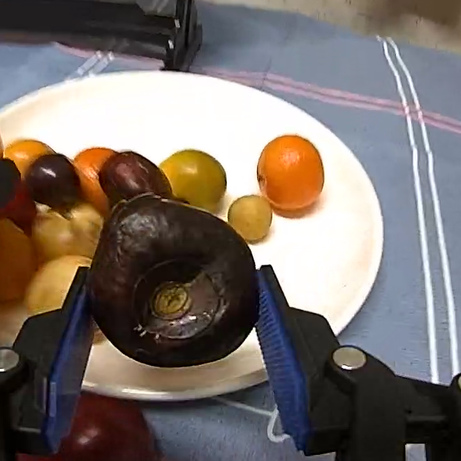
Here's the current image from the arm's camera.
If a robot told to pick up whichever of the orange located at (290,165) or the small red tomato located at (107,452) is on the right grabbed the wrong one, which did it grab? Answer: the small red tomato
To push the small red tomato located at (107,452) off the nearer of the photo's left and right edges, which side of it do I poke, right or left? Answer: right
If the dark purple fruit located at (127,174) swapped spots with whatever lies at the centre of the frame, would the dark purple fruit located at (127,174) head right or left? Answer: right
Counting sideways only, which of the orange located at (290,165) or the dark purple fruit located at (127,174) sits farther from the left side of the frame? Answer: the orange
